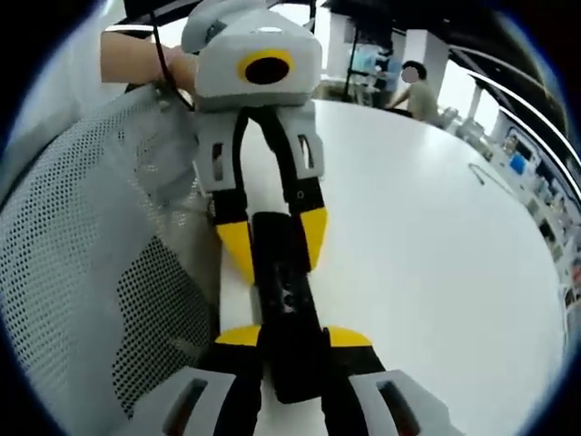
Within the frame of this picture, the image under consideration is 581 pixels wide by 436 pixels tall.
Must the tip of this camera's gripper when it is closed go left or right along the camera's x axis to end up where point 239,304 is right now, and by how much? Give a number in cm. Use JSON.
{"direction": "left", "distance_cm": 5.1}

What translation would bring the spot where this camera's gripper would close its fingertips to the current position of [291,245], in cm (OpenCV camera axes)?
(-1.1, -4.7, 1.5)

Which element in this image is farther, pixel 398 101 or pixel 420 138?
pixel 398 101

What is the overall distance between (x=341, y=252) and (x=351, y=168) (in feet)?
0.495

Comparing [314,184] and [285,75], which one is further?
[314,184]

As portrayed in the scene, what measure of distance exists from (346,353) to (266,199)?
16.9cm

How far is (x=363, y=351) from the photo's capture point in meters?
0.074

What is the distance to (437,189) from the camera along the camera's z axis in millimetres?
255

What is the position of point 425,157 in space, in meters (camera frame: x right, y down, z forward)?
(0.307, -0.175, 0.337)

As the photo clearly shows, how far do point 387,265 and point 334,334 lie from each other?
0.326ft

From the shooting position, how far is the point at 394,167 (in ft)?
0.913

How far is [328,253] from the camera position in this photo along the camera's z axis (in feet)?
0.547

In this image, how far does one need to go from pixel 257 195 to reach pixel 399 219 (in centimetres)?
16.7

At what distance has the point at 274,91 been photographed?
8.9 cm

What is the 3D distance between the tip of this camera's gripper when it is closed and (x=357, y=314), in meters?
0.040

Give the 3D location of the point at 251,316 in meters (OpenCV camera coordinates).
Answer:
(-0.029, 0.060, 0.128)

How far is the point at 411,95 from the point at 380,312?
2141 millimetres

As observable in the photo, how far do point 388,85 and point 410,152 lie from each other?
84.66 inches

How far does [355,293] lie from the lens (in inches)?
5.64

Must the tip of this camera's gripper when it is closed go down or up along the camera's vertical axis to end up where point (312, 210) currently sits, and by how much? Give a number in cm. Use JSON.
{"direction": "up", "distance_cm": 7.1}

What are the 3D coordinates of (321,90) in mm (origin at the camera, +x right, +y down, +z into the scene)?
(376, -1782, 1877)

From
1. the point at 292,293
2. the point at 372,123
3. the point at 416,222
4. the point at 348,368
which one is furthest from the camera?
the point at 372,123

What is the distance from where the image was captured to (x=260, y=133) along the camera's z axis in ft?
1.063

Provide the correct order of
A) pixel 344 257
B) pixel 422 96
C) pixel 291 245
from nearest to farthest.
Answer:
pixel 291 245
pixel 344 257
pixel 422 96

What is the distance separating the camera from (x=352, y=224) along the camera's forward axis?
0.190m

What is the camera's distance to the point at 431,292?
0.142 meters

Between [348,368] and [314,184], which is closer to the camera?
[348,368]
